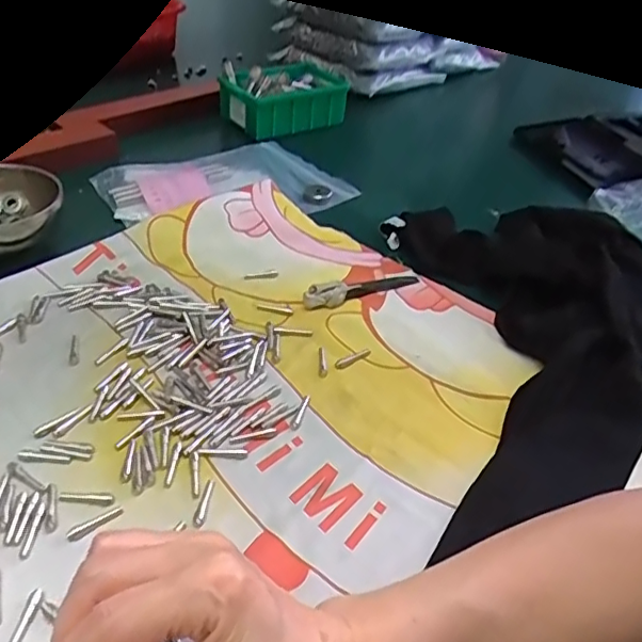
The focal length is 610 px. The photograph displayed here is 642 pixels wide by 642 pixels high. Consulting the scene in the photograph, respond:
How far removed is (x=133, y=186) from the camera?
1.921 feet

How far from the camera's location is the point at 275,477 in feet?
1.159

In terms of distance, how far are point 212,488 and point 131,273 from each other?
0.727 feet

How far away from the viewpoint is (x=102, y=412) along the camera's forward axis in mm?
380

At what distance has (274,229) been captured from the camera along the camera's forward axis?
0.554m

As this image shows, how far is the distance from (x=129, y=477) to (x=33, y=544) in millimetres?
57

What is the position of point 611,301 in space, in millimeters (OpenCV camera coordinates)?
(218, -15, 458)

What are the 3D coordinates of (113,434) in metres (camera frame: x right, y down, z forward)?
(-0.125, 0.068, 0.367)

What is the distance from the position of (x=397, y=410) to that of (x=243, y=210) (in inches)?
10.15

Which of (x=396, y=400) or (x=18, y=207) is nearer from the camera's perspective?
(x=396, y=400)

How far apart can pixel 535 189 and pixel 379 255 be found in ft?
0.996

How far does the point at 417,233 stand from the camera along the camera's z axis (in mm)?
554

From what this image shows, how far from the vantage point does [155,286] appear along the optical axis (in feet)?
1.566

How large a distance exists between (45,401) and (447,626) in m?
0.274

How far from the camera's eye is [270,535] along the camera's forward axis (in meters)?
0.326

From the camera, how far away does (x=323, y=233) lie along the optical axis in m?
0.568

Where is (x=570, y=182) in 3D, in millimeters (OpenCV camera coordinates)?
(286, -158, 699)

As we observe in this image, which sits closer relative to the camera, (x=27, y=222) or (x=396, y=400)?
(x=396, y=400)

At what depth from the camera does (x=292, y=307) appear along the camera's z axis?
0.479 m

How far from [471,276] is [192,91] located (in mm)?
442

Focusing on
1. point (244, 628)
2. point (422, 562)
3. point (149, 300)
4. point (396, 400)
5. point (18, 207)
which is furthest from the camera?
point (18, 207)

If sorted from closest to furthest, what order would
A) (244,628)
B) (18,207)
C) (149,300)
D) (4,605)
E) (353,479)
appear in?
(244,628) < (4,605) < (353,479) < (149,300) < (18,207)
